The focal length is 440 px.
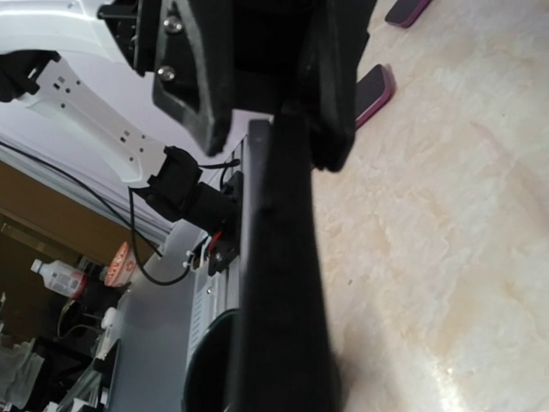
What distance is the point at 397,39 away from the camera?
1.624 ft

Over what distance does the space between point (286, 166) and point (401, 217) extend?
0.261m

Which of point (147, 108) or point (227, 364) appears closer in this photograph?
point (227, 364)

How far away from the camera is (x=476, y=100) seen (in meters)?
0.325

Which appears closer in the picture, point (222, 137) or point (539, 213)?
point (222, 137)

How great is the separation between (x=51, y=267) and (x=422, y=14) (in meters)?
0.948

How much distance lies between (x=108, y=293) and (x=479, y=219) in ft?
3.158

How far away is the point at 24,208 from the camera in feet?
5.344

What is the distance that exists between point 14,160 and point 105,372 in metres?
0.466

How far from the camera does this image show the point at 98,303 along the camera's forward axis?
3.392 feet

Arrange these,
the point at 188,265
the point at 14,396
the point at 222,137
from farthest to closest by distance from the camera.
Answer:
the point at 14,396 → the point at 188,265 → the point at 222,137

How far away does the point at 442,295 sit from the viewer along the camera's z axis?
266mm

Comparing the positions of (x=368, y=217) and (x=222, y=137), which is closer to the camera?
(x=222, y=137)

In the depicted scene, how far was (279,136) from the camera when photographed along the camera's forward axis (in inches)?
4.61

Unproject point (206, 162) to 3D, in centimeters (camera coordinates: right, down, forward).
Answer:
(-13.0, -8.9, 88.2)

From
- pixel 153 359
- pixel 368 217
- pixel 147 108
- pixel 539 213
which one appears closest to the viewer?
pixel 539 213

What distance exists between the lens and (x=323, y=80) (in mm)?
146

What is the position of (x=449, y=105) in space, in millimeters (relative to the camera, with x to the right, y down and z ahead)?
(153, -86, 352)

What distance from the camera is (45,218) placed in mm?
1663

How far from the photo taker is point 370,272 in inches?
13.30

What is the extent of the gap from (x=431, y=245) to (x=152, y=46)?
0.728 ft

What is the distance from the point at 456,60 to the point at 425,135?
0.083m

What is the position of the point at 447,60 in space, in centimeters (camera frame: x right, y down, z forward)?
(16.7, -13.8, 38.6)
